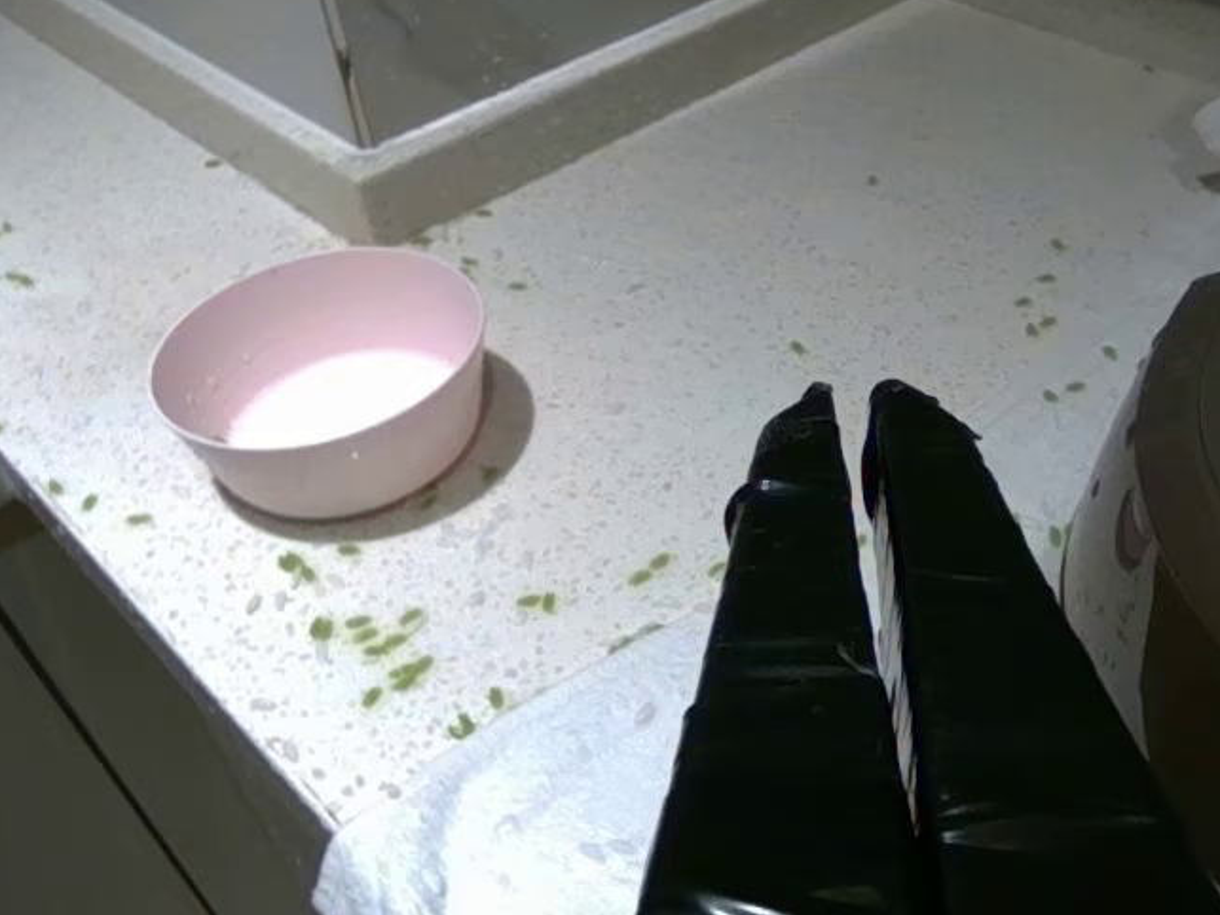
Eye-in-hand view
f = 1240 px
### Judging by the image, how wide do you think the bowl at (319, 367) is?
Best guess: 12.2 cm.

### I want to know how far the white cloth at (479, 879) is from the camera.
Depth: 33.9 cm.

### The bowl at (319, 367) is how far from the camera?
50.7 cm or so.

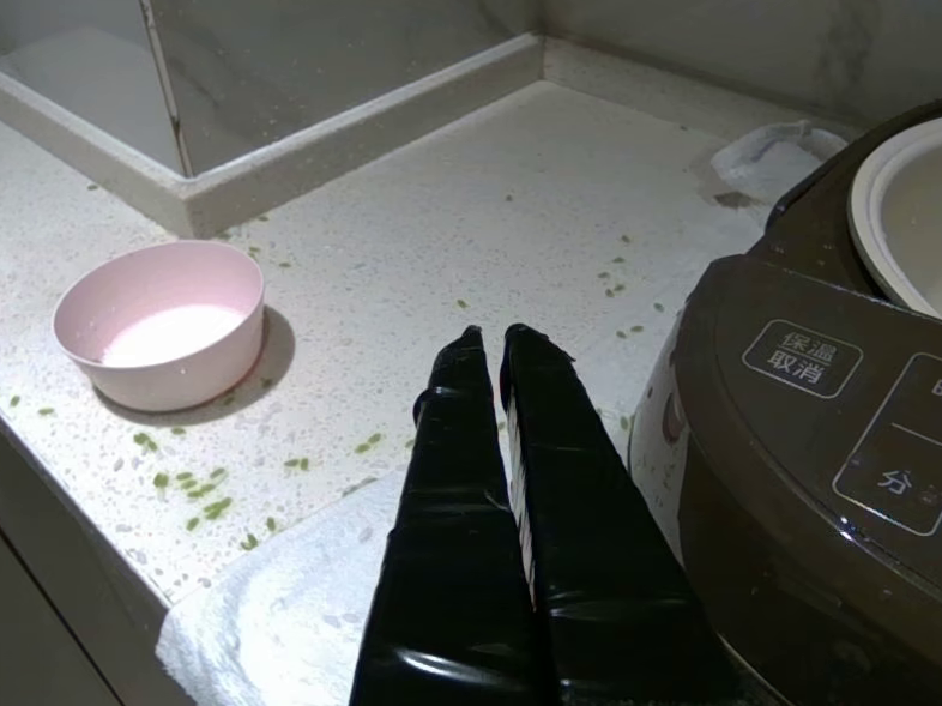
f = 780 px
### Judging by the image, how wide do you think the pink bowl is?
Best guess: 11.5 cm.

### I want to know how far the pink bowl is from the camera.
Depth: 50.5 cm.

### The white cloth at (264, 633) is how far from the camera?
34.3 cm or so.

